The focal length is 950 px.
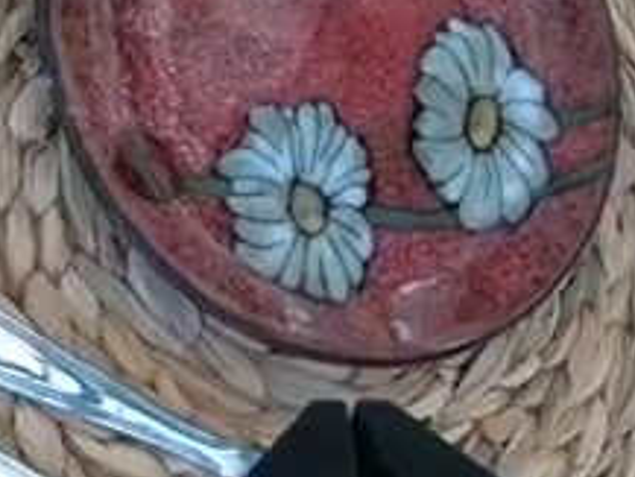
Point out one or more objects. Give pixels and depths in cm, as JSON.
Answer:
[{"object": "plate", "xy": [332, 45], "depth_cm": 31.7}]

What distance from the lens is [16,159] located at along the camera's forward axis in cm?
27.5

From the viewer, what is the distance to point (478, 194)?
33.6 cm

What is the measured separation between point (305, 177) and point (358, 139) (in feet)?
0.079

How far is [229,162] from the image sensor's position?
0.966 ft

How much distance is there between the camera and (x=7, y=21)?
0.918ft

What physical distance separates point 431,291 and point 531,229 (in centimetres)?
4.6

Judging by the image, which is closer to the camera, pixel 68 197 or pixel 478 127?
pixel 68 197

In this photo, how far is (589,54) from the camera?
0.361m

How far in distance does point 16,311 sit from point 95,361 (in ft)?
0.090

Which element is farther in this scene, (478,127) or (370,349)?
(478,127)

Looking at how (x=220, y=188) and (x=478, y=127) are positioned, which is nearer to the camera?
(x=220, y=188)

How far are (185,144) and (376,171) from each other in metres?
0.067

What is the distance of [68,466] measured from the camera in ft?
0.879

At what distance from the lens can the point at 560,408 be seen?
0.356 m

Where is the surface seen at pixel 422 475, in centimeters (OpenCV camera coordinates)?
(0.9, 2.0, 8.1)

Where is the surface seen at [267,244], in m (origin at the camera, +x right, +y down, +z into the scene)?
(-0.016, 0.002, 0.295)

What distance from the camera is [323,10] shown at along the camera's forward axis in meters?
0.318
